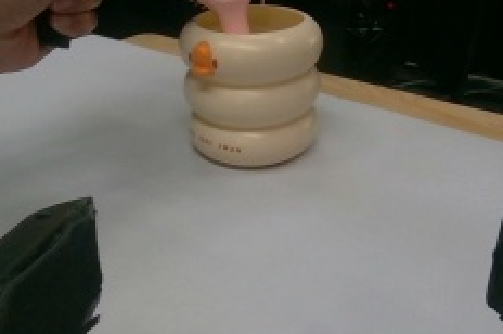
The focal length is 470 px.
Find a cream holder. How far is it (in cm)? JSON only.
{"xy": [252, 85], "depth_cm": 31.5}
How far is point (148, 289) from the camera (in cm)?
25.7
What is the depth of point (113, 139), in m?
0.40
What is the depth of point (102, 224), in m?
0.30
